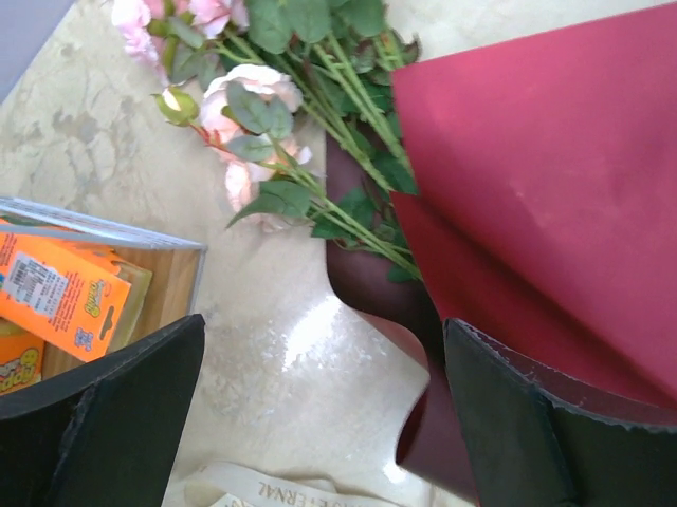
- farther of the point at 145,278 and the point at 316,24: The point at 145,278
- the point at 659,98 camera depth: 0.199m
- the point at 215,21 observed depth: 0.294m
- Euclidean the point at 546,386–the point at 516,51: 0.178m
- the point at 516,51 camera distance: 0.200m
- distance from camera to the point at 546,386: 0.084m
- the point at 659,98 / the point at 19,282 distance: 0.427m
